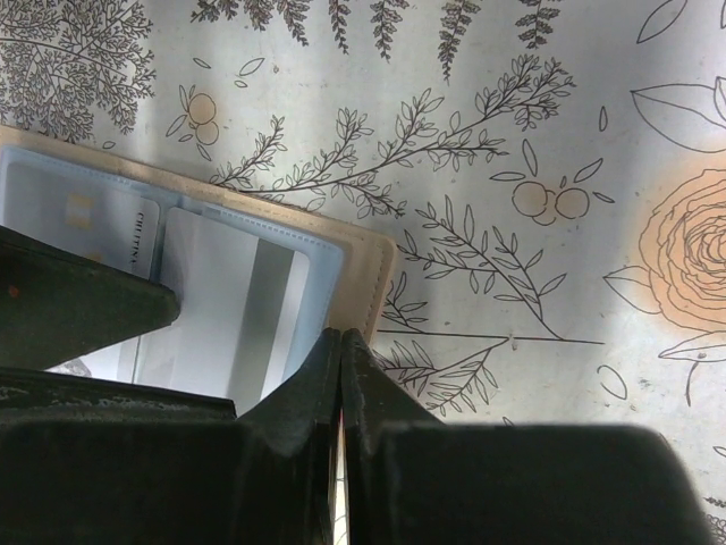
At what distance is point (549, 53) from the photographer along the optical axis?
0.126m

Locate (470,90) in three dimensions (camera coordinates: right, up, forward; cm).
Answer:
(2.9, 4.9, 13.3)

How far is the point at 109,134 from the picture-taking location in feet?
0.556

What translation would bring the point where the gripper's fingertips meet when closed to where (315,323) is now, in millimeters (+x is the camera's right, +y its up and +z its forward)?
(-8, 4, 5)

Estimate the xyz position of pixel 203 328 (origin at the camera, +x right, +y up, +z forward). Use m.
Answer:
(-0.055, -0.019, 0.166)

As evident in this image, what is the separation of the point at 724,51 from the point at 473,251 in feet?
0.240

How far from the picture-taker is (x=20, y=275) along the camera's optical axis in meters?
0.134

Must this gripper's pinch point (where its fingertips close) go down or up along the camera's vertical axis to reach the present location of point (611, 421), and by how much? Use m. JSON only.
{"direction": "down", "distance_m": 0.021}

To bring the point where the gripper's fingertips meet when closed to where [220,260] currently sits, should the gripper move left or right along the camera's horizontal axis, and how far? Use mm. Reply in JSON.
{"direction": "left", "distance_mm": 40}

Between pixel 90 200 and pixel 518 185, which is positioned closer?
pixel 518 185

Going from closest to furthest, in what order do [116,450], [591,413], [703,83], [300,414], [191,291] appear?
[116,450] < [300,414] < [703,83] < [591,413] < [191,291]

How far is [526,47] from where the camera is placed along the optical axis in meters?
0.127

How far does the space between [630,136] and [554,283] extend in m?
0.041

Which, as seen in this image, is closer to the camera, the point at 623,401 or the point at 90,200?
the point at 623,401

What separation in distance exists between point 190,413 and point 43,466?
0.079 meters

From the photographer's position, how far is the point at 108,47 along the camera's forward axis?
0.537 ft

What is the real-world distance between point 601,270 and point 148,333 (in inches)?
5.56

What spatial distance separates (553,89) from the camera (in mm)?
127

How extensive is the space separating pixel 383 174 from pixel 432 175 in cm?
1.4

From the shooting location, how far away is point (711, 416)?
12.9 centimetres

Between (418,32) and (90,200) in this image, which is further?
(90,200)

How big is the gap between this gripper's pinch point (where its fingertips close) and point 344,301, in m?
0.012

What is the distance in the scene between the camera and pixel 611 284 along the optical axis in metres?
0.131

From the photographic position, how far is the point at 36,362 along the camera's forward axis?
146mm

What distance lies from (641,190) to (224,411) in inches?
4.59

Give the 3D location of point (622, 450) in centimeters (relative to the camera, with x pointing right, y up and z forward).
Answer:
(1.7, -1.2, 3.3)

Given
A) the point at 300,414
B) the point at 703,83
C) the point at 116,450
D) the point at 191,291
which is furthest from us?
the point at 191,291
